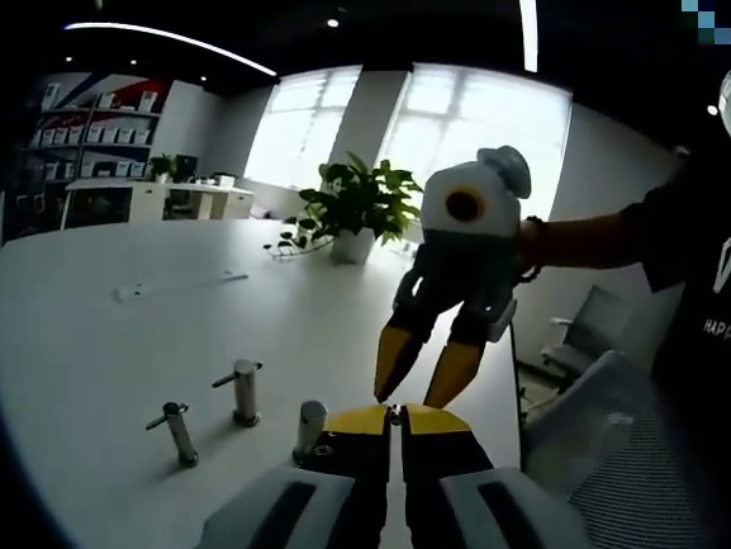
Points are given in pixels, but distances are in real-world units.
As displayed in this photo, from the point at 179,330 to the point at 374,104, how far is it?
3.172 metres

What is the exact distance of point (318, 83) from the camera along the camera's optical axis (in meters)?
3.285

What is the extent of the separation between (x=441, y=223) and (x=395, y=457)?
0.214 metres

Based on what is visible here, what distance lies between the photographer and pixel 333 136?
317.6 centimetres

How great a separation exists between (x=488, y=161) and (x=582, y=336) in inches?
80.66

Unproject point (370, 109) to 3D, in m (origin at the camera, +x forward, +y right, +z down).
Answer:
(2.715, 0.019, -1.925)

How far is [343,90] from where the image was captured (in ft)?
10.057

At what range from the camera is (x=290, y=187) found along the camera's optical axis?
357.1cm

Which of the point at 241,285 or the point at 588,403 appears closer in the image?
the point at 588,403

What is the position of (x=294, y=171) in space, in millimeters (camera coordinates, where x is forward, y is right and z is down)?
(3531, -1023, -1454)

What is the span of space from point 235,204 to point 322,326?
319.7cm

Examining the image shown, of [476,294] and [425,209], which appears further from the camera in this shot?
[425,209]

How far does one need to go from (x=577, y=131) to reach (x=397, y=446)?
293.9 cm

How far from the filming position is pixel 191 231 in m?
0.761

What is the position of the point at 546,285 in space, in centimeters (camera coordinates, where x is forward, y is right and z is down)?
(199.0, 159.9, 8.6)

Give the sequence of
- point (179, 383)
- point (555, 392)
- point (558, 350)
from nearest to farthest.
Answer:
point (179, 383) < point (558, 350) < point (555, 392)

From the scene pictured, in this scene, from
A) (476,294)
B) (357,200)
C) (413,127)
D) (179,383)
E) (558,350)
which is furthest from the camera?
(413,127)

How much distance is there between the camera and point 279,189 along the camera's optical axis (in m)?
3.651

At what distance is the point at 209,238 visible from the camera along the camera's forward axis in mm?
734

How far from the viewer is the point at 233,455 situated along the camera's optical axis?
0.166 metres

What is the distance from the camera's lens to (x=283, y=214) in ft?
11.873

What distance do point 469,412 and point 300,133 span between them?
4.021 metres

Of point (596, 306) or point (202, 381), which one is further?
point (596, 306)
